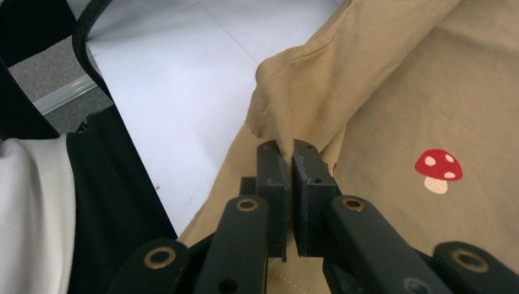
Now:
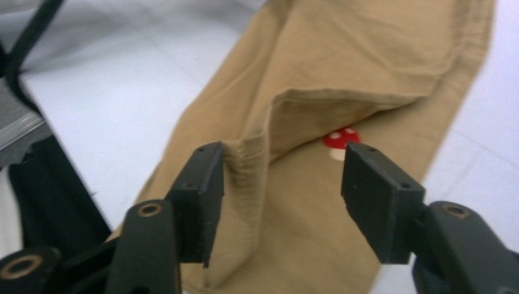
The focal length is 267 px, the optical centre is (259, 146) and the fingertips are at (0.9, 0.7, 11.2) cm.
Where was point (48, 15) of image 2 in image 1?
out of view
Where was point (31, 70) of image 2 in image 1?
[94, 38]
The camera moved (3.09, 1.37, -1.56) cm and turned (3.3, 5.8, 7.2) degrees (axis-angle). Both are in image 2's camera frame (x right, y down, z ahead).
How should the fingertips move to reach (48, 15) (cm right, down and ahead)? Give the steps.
Match in image 1: out of view, so can't triangulate
Depth by eye ≈ 23.5 cm
Right of the camera ≈ -18.7 cm
Down from the camera ≈ -11.7 cm
From the fingertips = (right, down, depth) - fingertips = (-18.7, -11.7, 23.5) - (0.9, 0.7, 11.2) = (-19.6, -12.4, 12.3) cm
Between the fingers? no
